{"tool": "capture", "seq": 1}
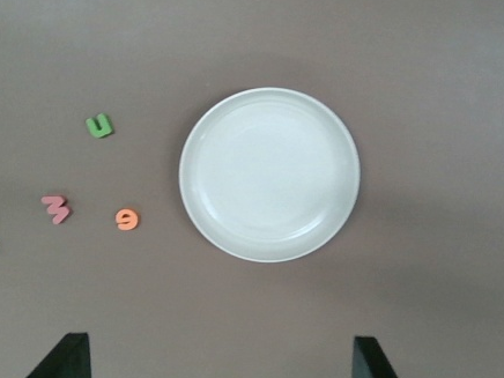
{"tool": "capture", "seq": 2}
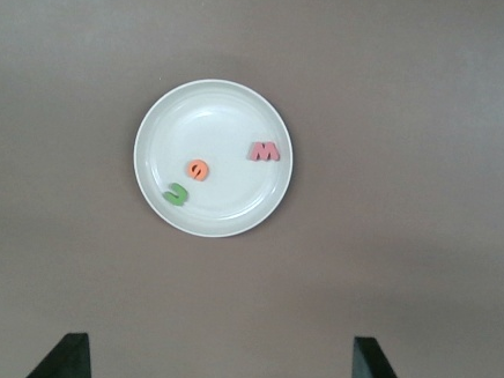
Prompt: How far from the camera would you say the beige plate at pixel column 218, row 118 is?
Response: ~56.9 cm.

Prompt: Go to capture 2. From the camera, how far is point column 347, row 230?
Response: ~59.7 cm.

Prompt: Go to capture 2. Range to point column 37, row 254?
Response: ~61.6 cm.

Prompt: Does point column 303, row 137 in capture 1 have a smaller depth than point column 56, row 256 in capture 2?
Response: Yes.

